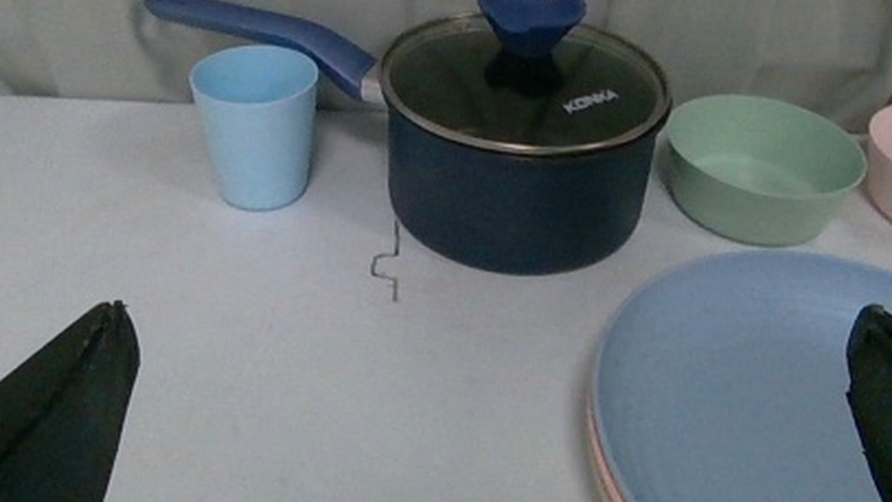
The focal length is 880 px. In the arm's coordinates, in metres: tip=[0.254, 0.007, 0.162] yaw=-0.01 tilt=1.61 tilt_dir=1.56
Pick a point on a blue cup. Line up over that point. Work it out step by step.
Blue cup: pixel (270, 158)
Where the gripper would land: below the image
Error right in the image ≈ -0.076 m
Error up in the image ≈ 0.376 m
Image right, in the arm's axes = (cos(yaw), sin(yaw)) = (cos(-0.01), sin(-0.01)) = (1.000, -0.010)
Image up, in the arm's axes = (-sin(yaw), cos(yaw)) = (0.010, 1.000)
Move = error right · image right + error up · image up = -0.076 · (1.000, -0.010) + 0.376 · (0.010, 1.000) = (-0.072, 0.377) m
Target = tip + move = (0.254, 0.007) + (-0.072, 0.377) = (0.182, 0.384) m
Length of the move = √((-0.072)² + 0.377²) = 0.384 m
Lined up to begin with (within 0.02 m)? 0.384 ≥ 0.02, so no
